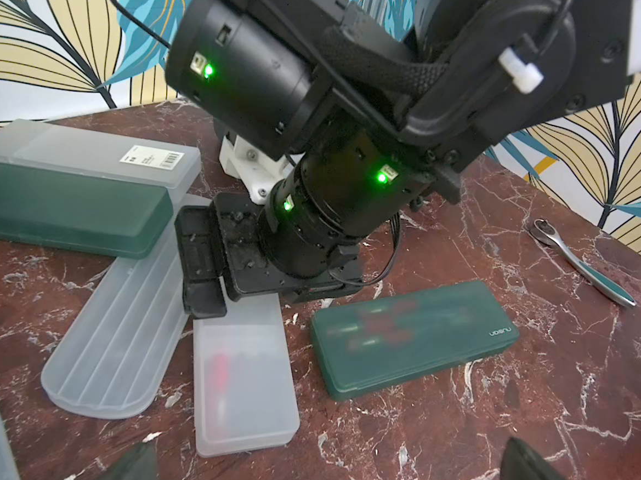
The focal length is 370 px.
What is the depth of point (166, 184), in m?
0.372
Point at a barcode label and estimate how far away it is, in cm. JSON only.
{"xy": [149, 156], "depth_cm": 39.5}
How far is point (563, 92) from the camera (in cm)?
13.3
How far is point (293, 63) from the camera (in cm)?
15.1
